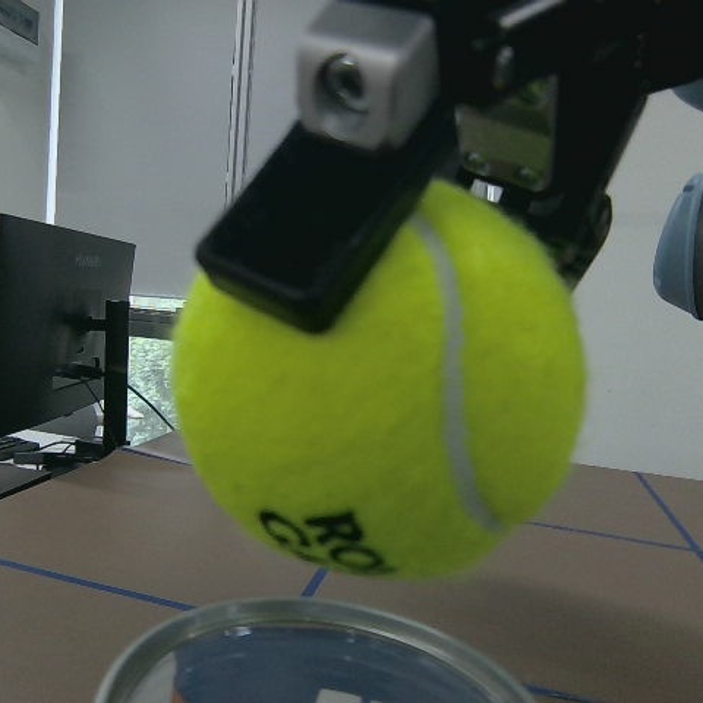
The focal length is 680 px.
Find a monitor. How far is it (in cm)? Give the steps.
Pixel: (53, 344)
Edge pixels: (50, 419), (70, 228)
Span in the image = √((70 − 50)² + (419 − 228)²) = 192 px
Real span ≈ 31.4 cm
Distance from the camera = focal length × real span / span in the image = 680 × 31.4 / 192 = 111.2 cm
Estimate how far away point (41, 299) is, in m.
1.04
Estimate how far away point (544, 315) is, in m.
0.10
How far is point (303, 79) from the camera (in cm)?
9.6
